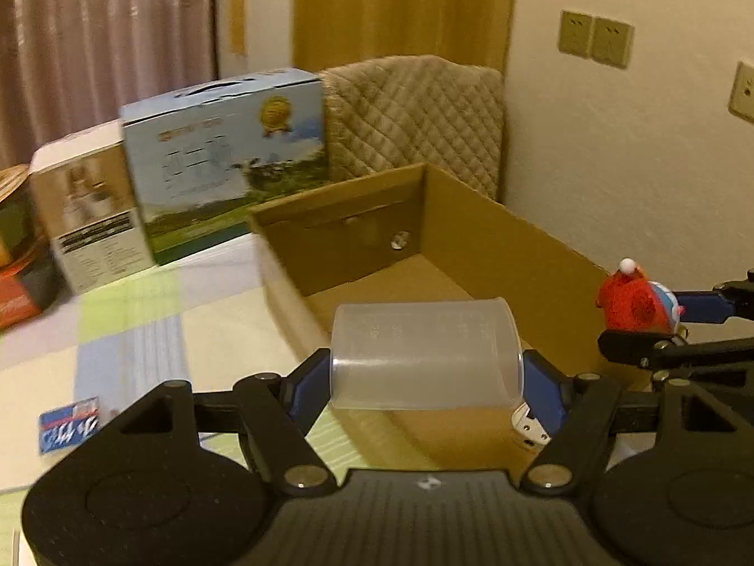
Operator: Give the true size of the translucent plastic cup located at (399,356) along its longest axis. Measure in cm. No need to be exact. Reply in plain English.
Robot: 7 centimetres end to end.
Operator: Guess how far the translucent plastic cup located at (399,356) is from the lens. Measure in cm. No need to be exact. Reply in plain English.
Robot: 14 centimetres.
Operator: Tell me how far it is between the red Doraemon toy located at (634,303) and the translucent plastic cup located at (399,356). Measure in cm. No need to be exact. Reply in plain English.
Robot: About 14 centimetres.
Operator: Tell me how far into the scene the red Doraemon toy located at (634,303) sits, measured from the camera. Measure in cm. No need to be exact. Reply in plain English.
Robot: Its depth is about 20 centimetres.
